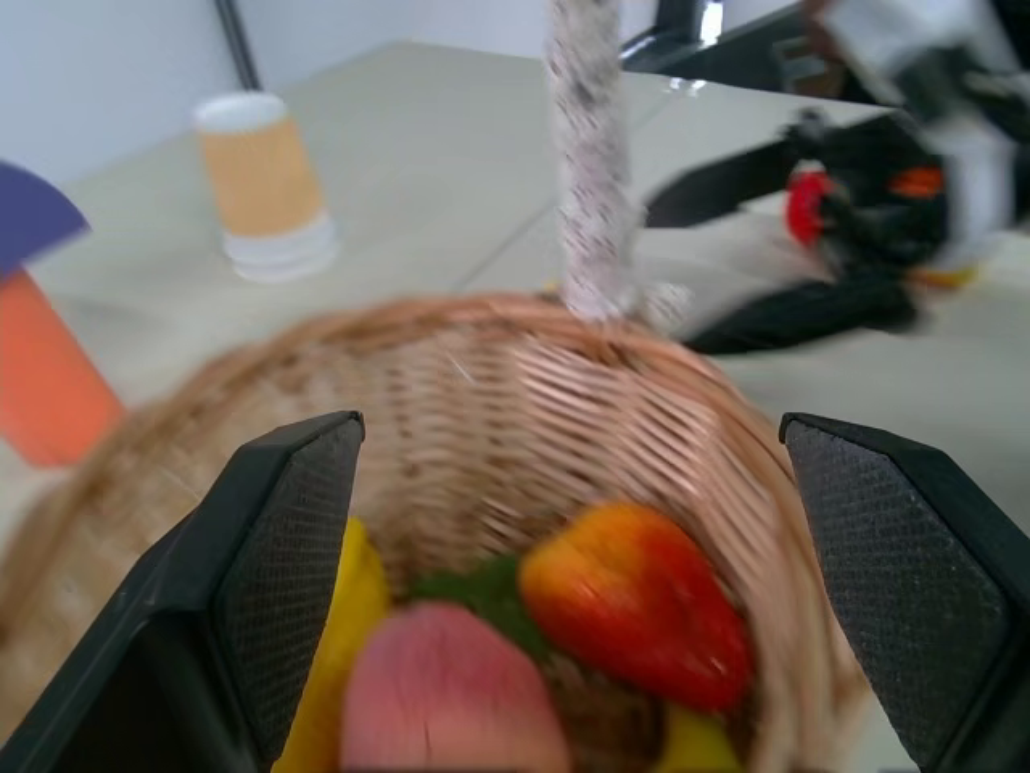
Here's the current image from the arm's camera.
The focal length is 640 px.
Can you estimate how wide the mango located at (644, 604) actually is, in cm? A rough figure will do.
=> Something like 5 centimetres.
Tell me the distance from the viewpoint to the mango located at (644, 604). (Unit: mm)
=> It's 177 millimetres away.
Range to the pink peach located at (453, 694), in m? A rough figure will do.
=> The camera is 0.15 metres from the pink peach located at (453, 694).
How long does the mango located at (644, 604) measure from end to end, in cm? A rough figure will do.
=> around 7 centimetres
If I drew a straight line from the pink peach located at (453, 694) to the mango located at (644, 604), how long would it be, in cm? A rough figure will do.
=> It's about 6 centimetres.
